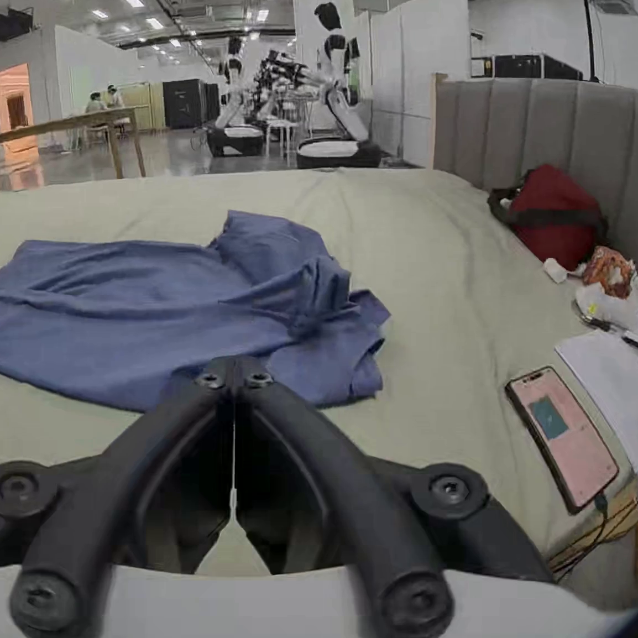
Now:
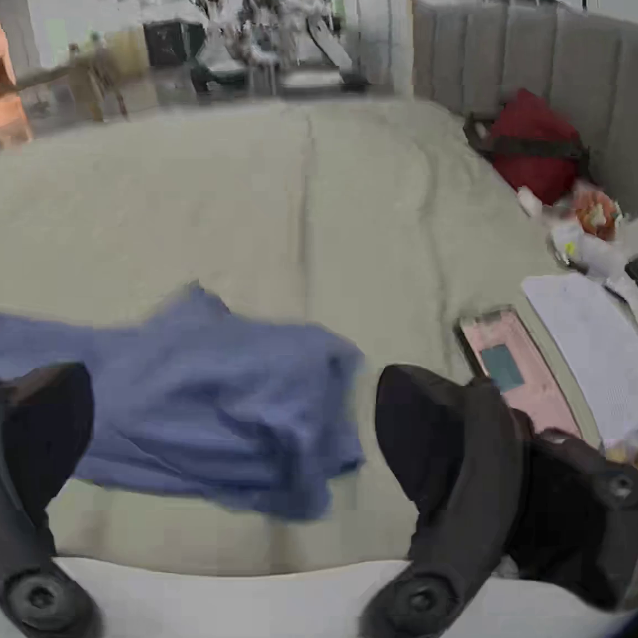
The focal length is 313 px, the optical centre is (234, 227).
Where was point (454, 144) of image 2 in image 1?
[482, 217]
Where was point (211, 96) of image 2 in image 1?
[226, 160]
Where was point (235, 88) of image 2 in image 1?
[251, 153]
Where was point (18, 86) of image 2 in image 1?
[36, 127]
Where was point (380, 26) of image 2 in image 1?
[393, 97]
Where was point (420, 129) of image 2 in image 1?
[447, 203]
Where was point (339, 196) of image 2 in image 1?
[386, 270]
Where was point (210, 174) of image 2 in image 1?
hidden
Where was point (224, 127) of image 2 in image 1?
[259, 194]
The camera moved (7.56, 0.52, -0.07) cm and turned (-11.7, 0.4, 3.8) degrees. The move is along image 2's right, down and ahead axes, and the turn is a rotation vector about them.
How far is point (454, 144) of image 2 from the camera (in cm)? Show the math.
Same point in image 1: (482, 217)
Lens distortion: too large to triangulate
Depth ≈ 57.4 cm
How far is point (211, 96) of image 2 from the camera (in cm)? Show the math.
Same point in image 1: (226, 160)
Lens distortion: too large to triangulate
Depth ≈ 358.5 cm
